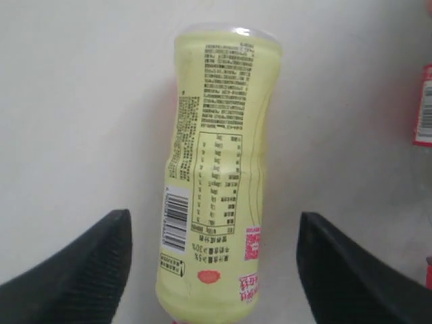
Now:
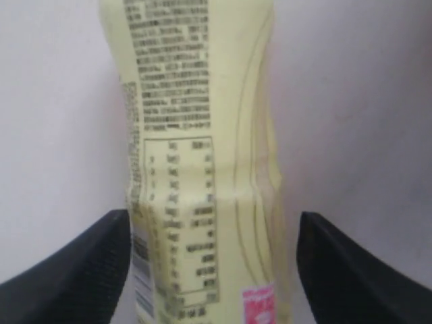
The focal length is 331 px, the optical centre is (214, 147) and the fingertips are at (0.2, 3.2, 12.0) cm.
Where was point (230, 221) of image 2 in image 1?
[245, 186]
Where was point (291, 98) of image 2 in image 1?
[283, 124]
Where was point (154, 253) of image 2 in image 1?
[196, 203]
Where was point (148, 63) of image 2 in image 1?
[212, 87]
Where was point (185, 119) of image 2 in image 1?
[229, 123]
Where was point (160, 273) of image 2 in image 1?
[199, 215]
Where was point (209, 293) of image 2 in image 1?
[229, 227]
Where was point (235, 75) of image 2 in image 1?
[258, 102]
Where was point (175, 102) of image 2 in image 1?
[223, 112]
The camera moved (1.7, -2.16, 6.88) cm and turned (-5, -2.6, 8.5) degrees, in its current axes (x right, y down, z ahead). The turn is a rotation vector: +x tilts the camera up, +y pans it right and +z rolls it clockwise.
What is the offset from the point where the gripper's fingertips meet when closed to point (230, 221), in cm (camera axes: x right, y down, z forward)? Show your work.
Match in image 1: (245, 186)
Lens distortion: small
With the camera's turn undone = (245, 186) rotated by (5, 2.6, -8.5) degrees = (263, 151)
Parallax in y = 151 - 221 = -70 px
Pixels from centre = 151 - 147 = 4 px
Depth = (focal length * move down - pixels from centre * move ahead) / parallax = (331 * (-2.16) - 4 * 6.88) / (-70) = (-714.96 - 27.52) / (-70) = -742.48 / (-70) = 10.6 cm
Right of the camera = (x - centre x) * depth / focal length = (230 - 214) * 10.6 / 331 = 0.5 cm
Down from the camera = (y - centre y) * depth / focal length = (221 - 147) * 10.6 / 331 = 2.4 cm
Offset = (right, down, depth) - fingertips = (0.5, 2.4, 10.6) - (0.2, 3.2, 12.0) = (0.3, -0.8, -1.4) cm
Between the fingers? maybe
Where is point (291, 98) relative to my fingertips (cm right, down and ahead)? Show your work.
Match in image 1: (283, 124)
Lens distortion: small, but the shift is too small to rely on once the turn is undone
Estimated depth ≈ 15.3 cm
Right of the camera = (x - centre x) * depth / focal length = (291 - 214) * 15.3 / 331 = 3.6 cm
Down from the camera = (y - centre y) * depth / focal length = (98 - 147) * 15.3 / 331 = -2.3 cm
Offset = (right, down, depth) - fingertips = (3.6, -2.3, 15.3) - (0.2, 3.2, 12.0) = (3.4, -5.5, 3.3) cm
Between the fingers? no
